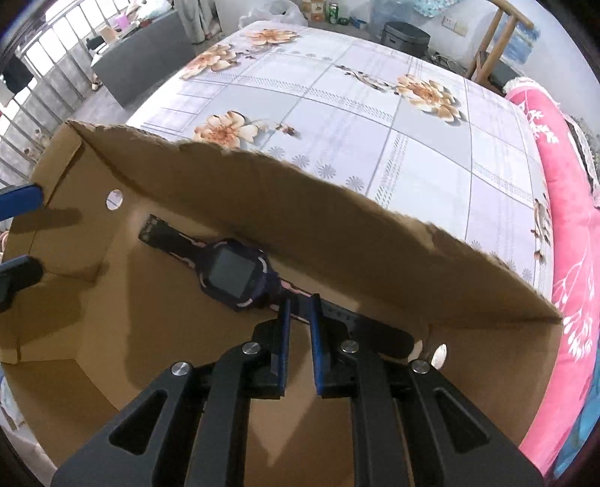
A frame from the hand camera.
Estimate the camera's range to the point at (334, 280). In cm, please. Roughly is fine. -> 15 cm
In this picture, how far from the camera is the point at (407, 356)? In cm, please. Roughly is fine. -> 14 cm
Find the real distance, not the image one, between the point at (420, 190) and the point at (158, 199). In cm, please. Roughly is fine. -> 23 cm
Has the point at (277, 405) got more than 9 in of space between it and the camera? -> no
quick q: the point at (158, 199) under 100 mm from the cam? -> no
